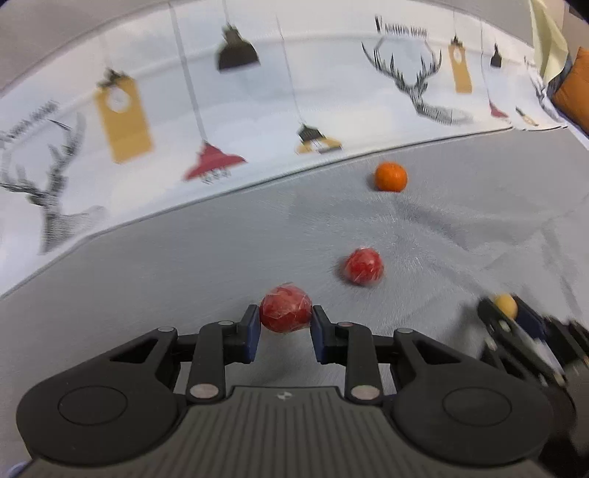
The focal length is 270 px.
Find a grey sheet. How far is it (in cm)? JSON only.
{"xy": [491, 213], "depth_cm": 25.0}
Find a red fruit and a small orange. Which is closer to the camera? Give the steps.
Red fruit: pixel (285, 309), depth ≈ 14.0 cm
Small orange: pixel (389, 175), depth ≈ 26.9 cm
Compare the depths: 14.0 < 26.9
Answer: red fruit
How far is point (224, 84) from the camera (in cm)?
31.0
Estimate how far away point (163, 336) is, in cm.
8.7
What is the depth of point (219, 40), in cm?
27.6
